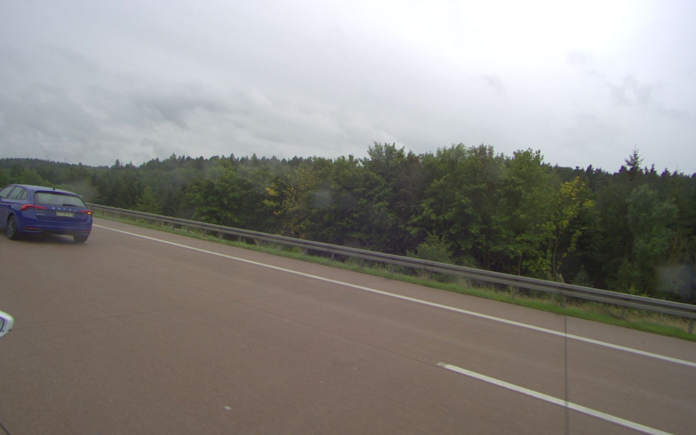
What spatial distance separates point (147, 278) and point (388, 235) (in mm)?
36313

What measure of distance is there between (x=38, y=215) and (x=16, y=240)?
157 cm

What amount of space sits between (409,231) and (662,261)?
76.4ft

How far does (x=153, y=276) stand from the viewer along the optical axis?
726 cm

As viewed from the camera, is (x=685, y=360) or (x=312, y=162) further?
(x=312, y=162)

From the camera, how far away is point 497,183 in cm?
3646

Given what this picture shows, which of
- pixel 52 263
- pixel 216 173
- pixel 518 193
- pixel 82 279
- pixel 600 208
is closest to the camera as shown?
pixel 82 279

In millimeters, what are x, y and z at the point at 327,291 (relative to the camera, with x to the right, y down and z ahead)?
(-506, 1420, 8252)

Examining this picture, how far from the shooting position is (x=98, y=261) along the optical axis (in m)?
7.93

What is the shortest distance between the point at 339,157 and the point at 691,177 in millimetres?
38467

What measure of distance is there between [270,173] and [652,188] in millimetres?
50438

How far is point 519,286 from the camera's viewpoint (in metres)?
10.6

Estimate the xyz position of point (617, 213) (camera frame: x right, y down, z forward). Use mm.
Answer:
(26247, -1288, 35048)

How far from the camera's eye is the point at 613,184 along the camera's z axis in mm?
42206

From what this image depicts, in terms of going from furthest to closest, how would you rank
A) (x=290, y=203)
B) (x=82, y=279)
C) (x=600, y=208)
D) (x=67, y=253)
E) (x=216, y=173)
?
(x=216, y=173)
(x=290, y=203)
(x=600, y=208)
(x=67, y=253)
(x=82, y=279)

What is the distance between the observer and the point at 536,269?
38.6m

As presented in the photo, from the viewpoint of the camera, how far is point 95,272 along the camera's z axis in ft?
22.8

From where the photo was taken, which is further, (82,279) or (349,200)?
(349,200)

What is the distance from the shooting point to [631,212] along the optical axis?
33554 mm

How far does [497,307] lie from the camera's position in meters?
9.07

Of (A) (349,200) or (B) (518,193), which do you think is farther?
(A) (349,200)

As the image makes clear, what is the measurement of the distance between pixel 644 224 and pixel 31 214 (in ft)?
134

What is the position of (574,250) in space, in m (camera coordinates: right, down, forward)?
(21.97, 2.21, 34.99)
